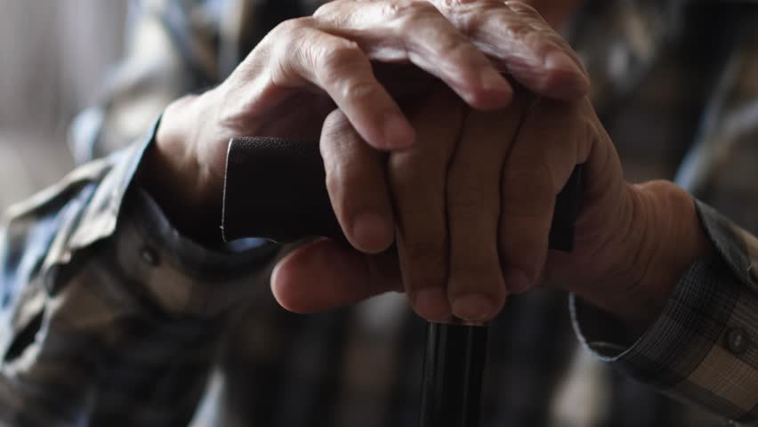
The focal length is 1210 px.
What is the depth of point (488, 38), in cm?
39.5
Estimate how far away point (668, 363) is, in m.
0.459
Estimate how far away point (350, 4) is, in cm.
42.8
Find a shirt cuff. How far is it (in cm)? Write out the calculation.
Pixel: (166, 247)
Opposite edges: (92, 196), (248, 301)
Apparent size = √((248 - 92)² + (301 - 196)²) = 188 px
Physical size ≈ 8.1 cm
Depth = focal length × physical size / apparent size = 1210 × 8.1 / 188 = 52.1 cm
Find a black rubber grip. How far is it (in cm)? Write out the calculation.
Pixel: (302, 194)
Opposite edges: (224, 186), (574, 215)
Apparent size = √((574 - 224)² + (215 - 186)²) = 351 px
Physical size ≈ 11.1 cm
Depth = focal length × physical size / apparent size = 1210 × 11.1 / 351 = 38.3 cm
